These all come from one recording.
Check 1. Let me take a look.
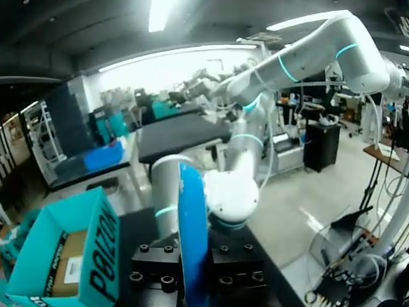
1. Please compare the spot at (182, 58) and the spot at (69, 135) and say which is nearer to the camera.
The spot at (69, 135)
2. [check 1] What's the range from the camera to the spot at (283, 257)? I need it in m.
0.99 metres
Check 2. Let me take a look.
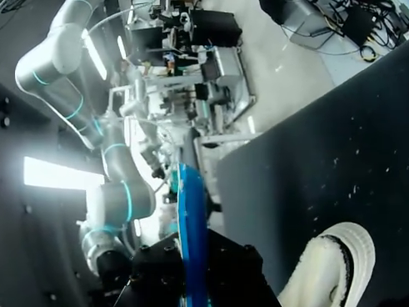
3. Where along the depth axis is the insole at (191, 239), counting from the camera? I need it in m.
0.08 metres
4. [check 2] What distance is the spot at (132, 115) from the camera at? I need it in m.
1.27 metres
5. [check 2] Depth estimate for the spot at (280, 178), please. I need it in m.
0.26 metres
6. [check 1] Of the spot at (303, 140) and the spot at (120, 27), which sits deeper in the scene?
The spot at (120, 27)
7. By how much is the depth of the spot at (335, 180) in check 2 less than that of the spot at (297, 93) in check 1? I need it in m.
1.77 metres
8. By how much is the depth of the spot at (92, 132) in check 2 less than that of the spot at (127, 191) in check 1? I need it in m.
1.02 metres
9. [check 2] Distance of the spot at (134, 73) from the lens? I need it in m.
1.68 metres
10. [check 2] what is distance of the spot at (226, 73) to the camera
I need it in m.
1.66 metres
